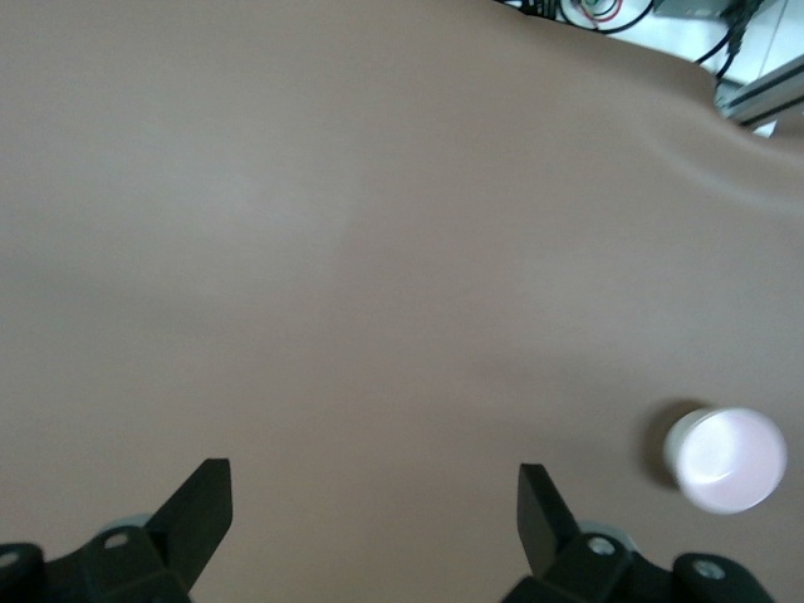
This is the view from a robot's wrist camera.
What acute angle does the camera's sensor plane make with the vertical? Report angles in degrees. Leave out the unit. 88
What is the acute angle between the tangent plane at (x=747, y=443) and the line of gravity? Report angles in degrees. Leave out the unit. 86
